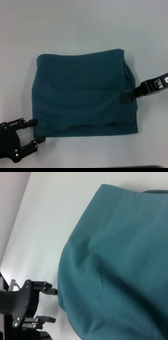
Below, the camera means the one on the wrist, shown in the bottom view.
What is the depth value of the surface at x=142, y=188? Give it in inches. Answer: That's 13.2 in.
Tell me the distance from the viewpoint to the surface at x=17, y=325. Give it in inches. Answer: That's 13.8 in.
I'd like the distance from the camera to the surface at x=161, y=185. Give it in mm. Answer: Roughly 308 mm.
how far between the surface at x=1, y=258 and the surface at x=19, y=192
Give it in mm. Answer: ~267 mm
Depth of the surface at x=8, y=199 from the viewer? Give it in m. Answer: I'd say 0.798 m.
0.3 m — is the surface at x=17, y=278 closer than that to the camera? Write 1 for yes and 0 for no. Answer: 0
